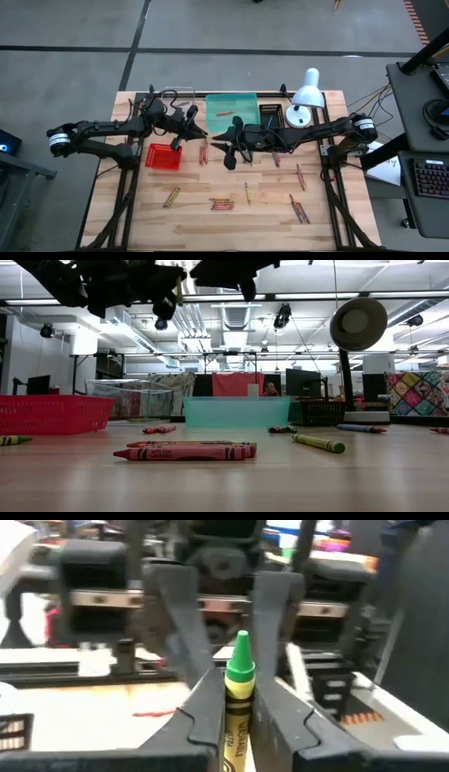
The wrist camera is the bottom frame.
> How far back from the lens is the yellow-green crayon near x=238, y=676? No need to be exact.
It's 9 cm away.
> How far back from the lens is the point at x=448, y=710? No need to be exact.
It's 215 cm away.
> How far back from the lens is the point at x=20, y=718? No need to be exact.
It's 43 cm away.
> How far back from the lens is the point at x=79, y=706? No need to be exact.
It's 56 cm away.
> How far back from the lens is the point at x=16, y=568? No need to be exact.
It's 42 cm away.
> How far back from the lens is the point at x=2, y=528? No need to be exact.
It's 37 cm away.
